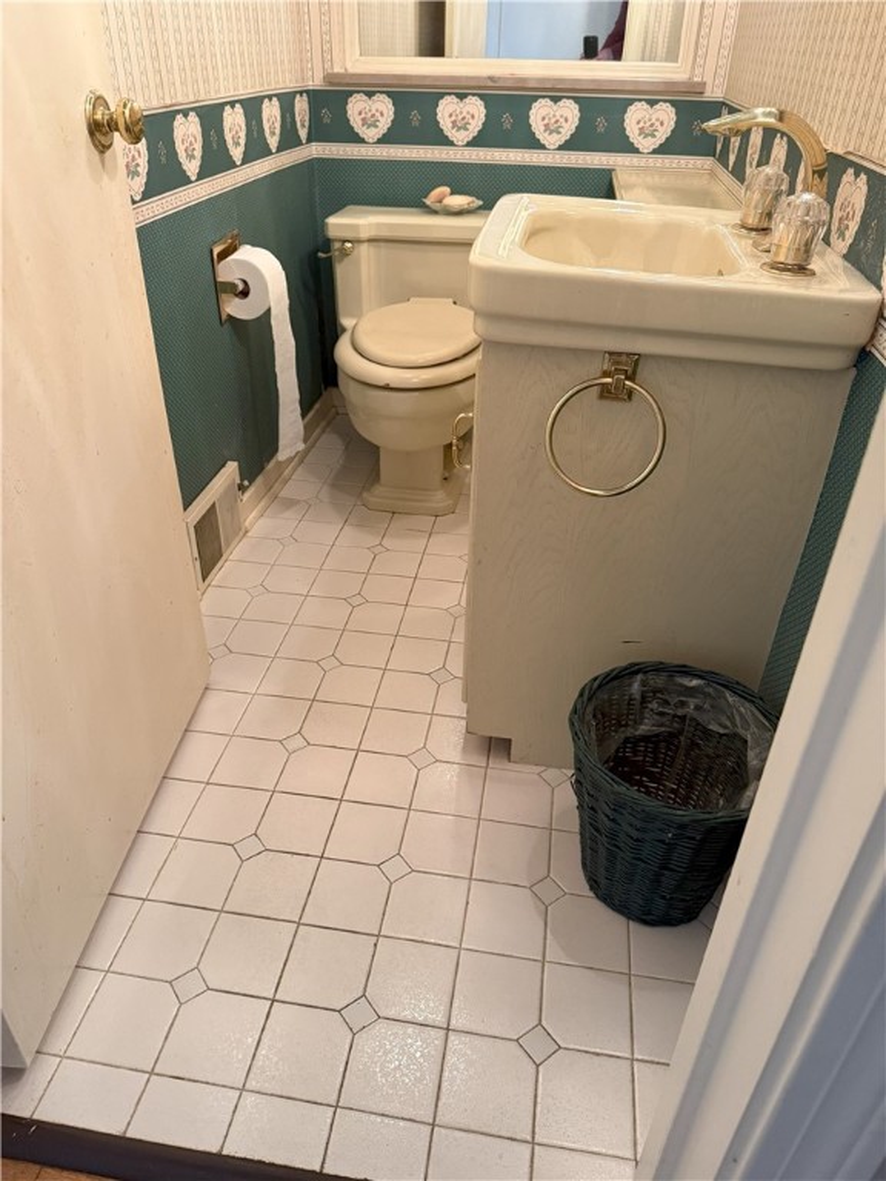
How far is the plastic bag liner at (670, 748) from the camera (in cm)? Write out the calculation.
Opposite edges: (591, 735), (773, 735)
Physical size ~ 28.1 cm
Size in the image = 773 - 591 = 182 px
Focal length ~ 810 px
Depth = focal length * physical size / size in the image = 810 * 28.1 / 182 = 125.1 cm
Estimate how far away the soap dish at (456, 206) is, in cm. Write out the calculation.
Opposite edges: (424, 205), (483, 205)
Physical size ~ 16.9 cm
Size in the image = 483 - 424 = 59 px
Depth = focal length * physical size / size in the image = 810 * 16.9 / 59 = 232.0 cm
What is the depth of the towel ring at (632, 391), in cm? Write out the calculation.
Opposite edges: (604, 375), (604, 499)
Physical size ~ 16.5 cm
Size in the image = 499 - 375 = 124 px
Depth = focal length * physical size / size in the image = 810 * 16.5 / 124 = 107.8 cm
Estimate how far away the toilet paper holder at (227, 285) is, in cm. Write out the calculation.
Opposite edges: (215, 242), (226, 320)
Physical size ~ 17.9 cm
Size in the image = sqrt((226 - 215)**2 + (320 - 242)**2) = 79 px
Depth = focal length * physical size / size in the image = 810 * 17.9 / 79 = 183.5 cm
